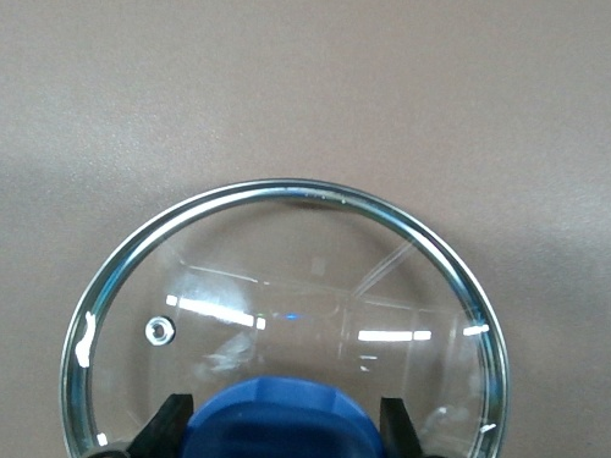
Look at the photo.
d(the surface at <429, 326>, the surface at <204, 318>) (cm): 9.3
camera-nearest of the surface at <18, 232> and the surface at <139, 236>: surface at <139, 236>
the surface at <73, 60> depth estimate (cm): 20.8
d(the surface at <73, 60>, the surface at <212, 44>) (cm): 6.0
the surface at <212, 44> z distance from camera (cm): 20.4
